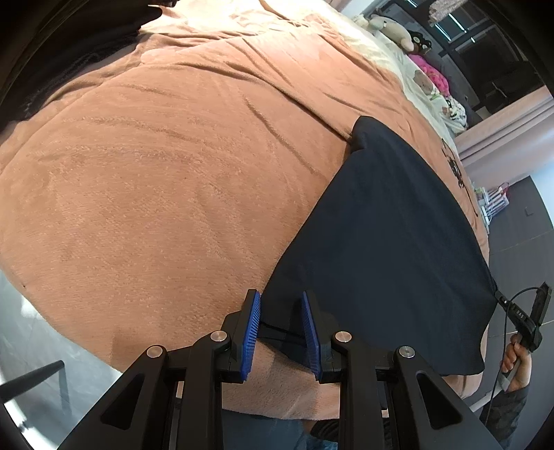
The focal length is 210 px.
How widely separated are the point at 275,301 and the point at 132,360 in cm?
9.5

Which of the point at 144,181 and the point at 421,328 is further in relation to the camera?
the point at 421,328

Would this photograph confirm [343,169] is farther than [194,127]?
Yes

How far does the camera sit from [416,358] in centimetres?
5.7

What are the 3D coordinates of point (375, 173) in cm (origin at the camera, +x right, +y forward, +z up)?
(10.5, 20.5, 7.1)

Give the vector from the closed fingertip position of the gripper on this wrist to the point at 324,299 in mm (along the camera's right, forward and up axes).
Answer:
(32, 11, -7)

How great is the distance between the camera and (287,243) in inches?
6.05

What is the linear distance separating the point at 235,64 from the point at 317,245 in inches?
9.44

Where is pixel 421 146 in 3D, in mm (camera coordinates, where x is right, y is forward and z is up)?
(370, 420, 241)

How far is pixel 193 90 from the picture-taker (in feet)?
0.521

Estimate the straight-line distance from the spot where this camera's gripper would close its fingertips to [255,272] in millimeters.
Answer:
20

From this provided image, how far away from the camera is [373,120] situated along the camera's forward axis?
0.787 feet

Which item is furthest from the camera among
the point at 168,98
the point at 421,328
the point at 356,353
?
the point at 421,328

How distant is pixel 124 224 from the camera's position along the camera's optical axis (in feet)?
0.334

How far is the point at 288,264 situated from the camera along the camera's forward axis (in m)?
0.138

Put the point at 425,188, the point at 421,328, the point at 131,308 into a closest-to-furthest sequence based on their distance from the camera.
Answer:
1. the point at 131,308
2. the point at 421,328
3. the point at 425,188

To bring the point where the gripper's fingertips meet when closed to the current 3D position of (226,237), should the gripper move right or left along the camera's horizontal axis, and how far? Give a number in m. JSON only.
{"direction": "left", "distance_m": 0.032}

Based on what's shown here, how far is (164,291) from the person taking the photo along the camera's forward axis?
103 millimetres

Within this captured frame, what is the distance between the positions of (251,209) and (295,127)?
0.119 metres

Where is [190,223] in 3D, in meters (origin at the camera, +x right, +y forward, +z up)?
(-0.053, 0.123, 0.010)

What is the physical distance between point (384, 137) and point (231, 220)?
0.225m

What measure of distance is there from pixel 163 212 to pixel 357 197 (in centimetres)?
16.0

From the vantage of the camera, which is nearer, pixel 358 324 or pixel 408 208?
pixel 358 324

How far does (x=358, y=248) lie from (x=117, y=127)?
0.222 m

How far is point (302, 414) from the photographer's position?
0.116 metres

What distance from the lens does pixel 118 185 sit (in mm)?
105

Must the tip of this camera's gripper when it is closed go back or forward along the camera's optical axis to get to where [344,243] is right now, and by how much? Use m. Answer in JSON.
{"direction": "forward", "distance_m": 0.034}
